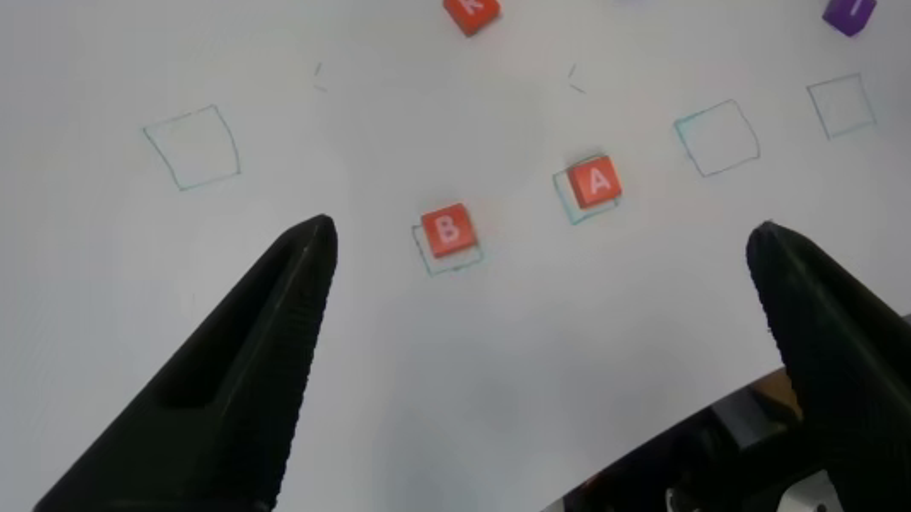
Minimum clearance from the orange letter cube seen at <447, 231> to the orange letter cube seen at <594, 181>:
7.8 cm
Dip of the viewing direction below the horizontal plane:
84°
